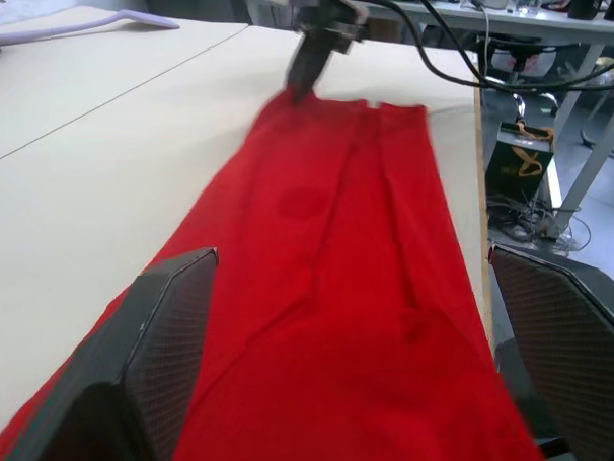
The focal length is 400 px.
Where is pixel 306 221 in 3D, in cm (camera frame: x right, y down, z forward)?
(0.0, -0.6, 26.1)

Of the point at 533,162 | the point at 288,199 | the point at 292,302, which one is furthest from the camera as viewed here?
the point at 533,162

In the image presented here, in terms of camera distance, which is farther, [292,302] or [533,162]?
[533,162]

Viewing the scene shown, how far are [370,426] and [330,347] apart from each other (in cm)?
3.8

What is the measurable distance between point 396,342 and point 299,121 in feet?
0.86

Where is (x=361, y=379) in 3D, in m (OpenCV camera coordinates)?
(0.022, 0.061, 0.165)

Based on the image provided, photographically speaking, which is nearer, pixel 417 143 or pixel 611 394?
pixel 611 394

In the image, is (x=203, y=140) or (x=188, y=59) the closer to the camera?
(x=203, y=140)

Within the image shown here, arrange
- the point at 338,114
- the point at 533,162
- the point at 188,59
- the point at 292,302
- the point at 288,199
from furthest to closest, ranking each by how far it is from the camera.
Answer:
1. the point at 533,162
2. the point at 188,59
3. the point at 338,114
4. the point at 288,199
5. the point at 292,302

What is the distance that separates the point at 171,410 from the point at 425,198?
247 millimetres

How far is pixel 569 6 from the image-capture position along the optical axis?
36.62 inches

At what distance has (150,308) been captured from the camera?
6.6 centimetres

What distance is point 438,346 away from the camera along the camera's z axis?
177 millimetres

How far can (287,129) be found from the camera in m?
0.37

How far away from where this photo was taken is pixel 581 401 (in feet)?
0.22

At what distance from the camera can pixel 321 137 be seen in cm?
35.7

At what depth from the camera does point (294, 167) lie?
313 mm

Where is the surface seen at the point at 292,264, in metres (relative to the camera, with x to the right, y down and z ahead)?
(-0.008, 0.019, 0.223)

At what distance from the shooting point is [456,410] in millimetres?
153

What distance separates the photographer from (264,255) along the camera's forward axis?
0.773 feet

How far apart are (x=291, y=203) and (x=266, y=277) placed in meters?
0.07

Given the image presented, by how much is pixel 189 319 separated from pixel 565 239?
1.40m

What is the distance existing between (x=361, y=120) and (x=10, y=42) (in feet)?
1.81
